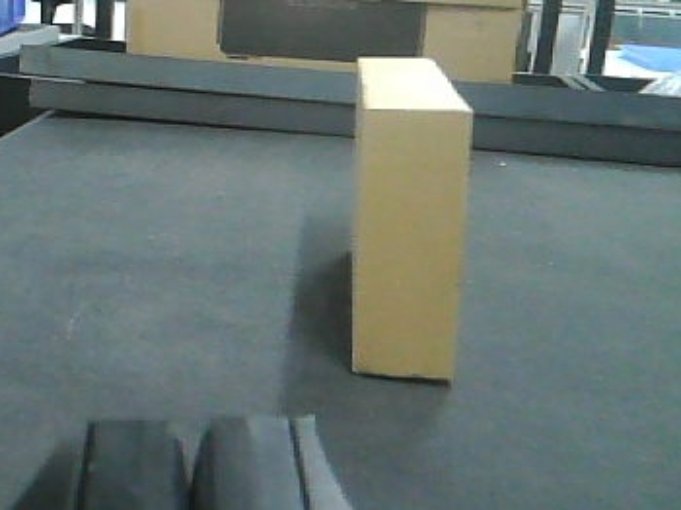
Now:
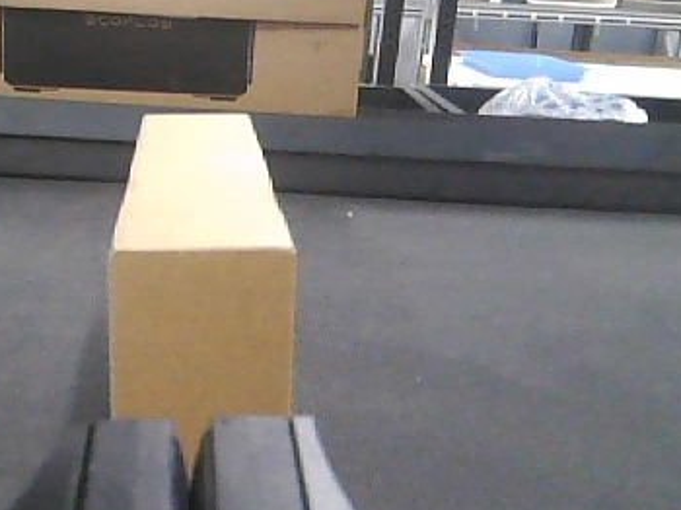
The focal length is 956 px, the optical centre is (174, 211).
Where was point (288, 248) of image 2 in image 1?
[468, 114]
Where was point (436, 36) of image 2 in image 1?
[593, 31]
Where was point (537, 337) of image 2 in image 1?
[649, 246]
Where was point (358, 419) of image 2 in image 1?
[503, 278]
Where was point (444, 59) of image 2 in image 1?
[600, 52]
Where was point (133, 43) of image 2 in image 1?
[325, 21]
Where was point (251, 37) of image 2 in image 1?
[423, 17]
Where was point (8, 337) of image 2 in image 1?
[247, 220]
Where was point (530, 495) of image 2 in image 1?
[624, 322]
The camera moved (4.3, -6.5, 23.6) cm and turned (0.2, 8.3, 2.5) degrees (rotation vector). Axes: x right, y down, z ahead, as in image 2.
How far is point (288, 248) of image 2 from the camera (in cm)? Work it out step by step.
Same point in image 1: (468, 114)
Lens distortion: small
With the camera's turn undone = (468, 114) rotated by (-0.2, -8.3, -2.5) degrees = (318, 111)
Parallax in y = 111 - 248 = -137 px
Pixels from centre = 111 - 211 = -100 px
Depth = (focal length * move down - pixels from centre * move ahead) / parallax = (956 * (-6.5) - (-100) * 23.6) / (-137) = (-6214 - (-2360)) / (-137) = -3854 / (-137) = 28.1 cm
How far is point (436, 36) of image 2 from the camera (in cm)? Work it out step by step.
Same point in image 1: (593, 31)
Lens distortion: small
With the camera's turn undone = (593, 31) rotated by (-0.2, -8.3, -2.5) degrees = (429, 29)
Parallax in x = 429 - 436 = -7 px, too small to triangulate
Depth by eye ≈ 198.3 cm
